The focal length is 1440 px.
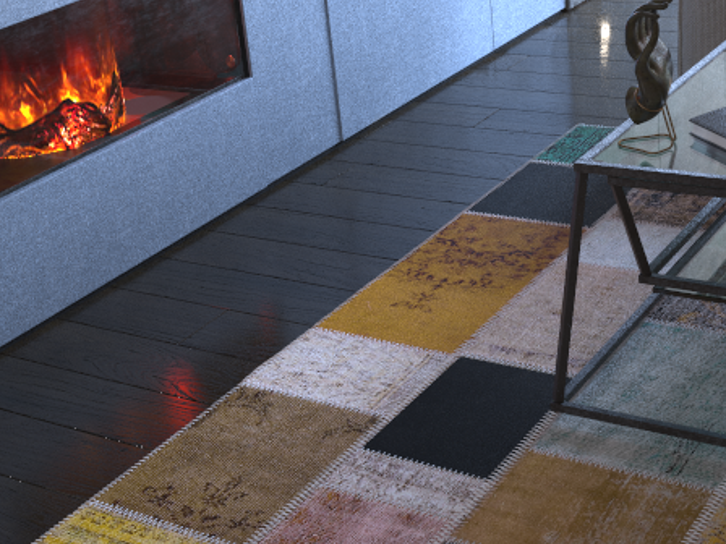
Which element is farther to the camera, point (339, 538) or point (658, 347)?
point (658, 347)

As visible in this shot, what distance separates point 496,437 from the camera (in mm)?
2165

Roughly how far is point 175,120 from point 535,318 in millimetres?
891

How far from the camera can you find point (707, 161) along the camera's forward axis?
6.58 feet

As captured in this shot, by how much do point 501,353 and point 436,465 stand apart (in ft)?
1.14

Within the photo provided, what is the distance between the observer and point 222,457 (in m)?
2.20

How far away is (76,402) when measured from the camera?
7.95 feet

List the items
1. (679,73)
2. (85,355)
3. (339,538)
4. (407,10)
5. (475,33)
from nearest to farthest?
(339,538) < (85,355) < (679,73) < (407,10) < (475,33)

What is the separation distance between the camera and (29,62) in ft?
8.49

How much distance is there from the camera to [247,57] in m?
3.11

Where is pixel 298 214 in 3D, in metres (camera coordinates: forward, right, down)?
(3.10, -0.14, -0.12)

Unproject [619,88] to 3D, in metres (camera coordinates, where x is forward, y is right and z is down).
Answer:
(3.67, 0.66, -0.47)

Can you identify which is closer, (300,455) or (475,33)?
(300,455)

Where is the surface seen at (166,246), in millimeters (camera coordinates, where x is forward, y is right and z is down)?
(2962, -406, -52)

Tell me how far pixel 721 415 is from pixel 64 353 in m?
1.15

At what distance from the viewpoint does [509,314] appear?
2531 millimetres

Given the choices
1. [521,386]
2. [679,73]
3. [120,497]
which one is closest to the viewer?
[120,497]

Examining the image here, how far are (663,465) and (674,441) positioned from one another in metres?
0.07

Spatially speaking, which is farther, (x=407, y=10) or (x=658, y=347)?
(x=407, y=10)

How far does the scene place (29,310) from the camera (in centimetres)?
266

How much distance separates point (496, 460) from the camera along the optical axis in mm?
2109

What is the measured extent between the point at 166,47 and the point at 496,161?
32.5 inches

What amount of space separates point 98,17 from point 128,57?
0.39 feet
